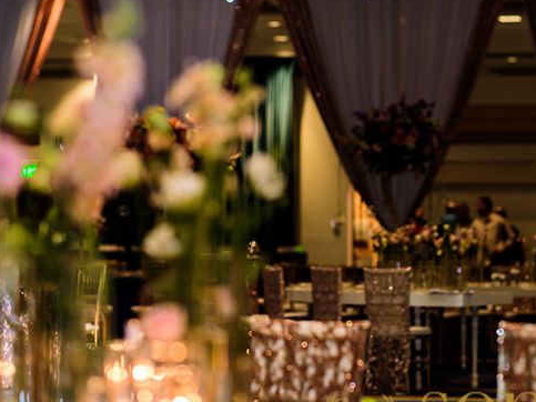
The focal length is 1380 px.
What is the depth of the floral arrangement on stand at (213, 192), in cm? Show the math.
Edges: (189, 67), (241, 313)
Actual size ≈ 39.0 cm
Size in pixels = √((241 − 189)² + (313 − 67)²) = 251 px
Distance from the camera = focal length × actual size / size in pixels = 1380 × 39.0 / 251 = 214.4 cm
